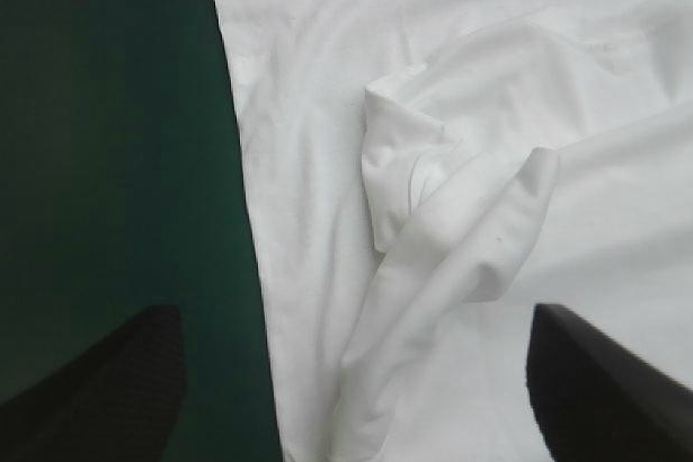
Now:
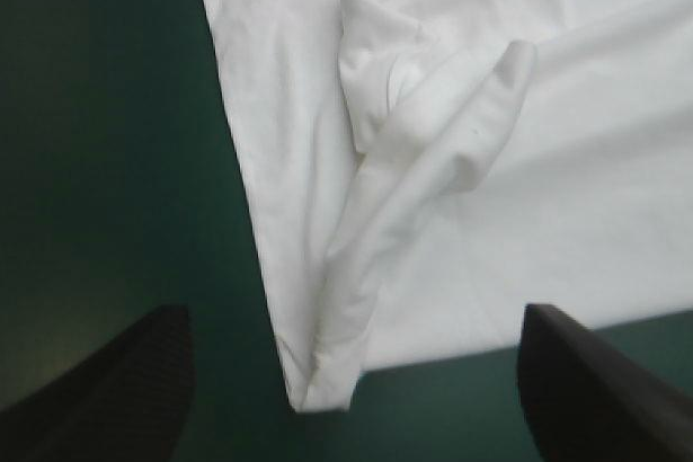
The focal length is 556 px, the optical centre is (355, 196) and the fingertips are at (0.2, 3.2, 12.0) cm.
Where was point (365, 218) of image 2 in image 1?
[384, 324]
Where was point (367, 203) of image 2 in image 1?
[386, 307]
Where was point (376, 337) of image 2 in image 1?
[390, 458]
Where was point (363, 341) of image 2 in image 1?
out of view
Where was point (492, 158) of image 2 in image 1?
[517, 267]
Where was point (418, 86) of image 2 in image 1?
[441, 187]
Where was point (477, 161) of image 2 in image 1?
[501, 270]
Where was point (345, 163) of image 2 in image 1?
[363, 262]
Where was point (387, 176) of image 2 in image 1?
[407, 280]
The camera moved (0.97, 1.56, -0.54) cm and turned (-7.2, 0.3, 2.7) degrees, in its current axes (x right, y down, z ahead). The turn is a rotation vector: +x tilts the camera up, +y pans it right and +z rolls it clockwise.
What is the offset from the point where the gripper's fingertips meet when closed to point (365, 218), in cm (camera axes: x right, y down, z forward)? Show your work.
In image 1: (384, 324)
Lens distortion: small
Corrected for the turn = (384, 324) rotated by (7.2, -0.3, -2.7) degrees = (385, 251)
Disparity in y = 251 - 218 = 33 px
Pixels from centre = 251 - 196 = 55 px
Depth = (focal length × move down - pixels from centre × move ahead) / disparity = (556 × 1.56 - 55 × (-0.54)) / 33 = (867.36 - (-29.7)) / 33 = 897.06 / 33 = 27.2 cm
Right of the camera = (x - centre x) × depth / focal length = (365 - 355) × 27.2 / 556 = 0.5 cm
Down from the camera = (y - centre y) × depth / focal length = (218 - 196) × 27.2 / 556 = 1.1 cm
Offset = (right, down, depth) - fingertips = (0.5, 1.1, 27.2) - (0.2, 3.2, 12.0) = (0.3, -2.1, 15.2) cm
Between the fingers? no
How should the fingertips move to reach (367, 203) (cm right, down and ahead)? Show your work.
In image 1: (386, 307)
Lens distortion: small
Corrected for the turn = (386, 307) rotated by (7.2, -0.3, -2.7) degrees = (386, 234)
Disparity in y = 234 - 203 = 31 px
Pixels from centre = 234 - 196 = 38 px
Depth = (focal length × move down - pixels from centre × move ahead) / disparity = (556 × 1.56 - 38 × (-0.54)) / 31 = (867.36 - (-20.52)) / 31 = 887.88 / 31 = 28.6 cm
Right of the camera = (x - centre x) × depth / focal length = (367 - 355) × 28.6 / 556 = 0.6 cm
Down from the camera = (y - centre y) × depth / focal length = (203 - 196) × 28.6 / 556 = 0.4 cm
Offset = (right, down, depth) - fingertips = (0.6, 0.4, 28.6) - (0.2, 3.2, 12.0) = (0.4, -2.8, 16.6) cm
Between the fingers? no
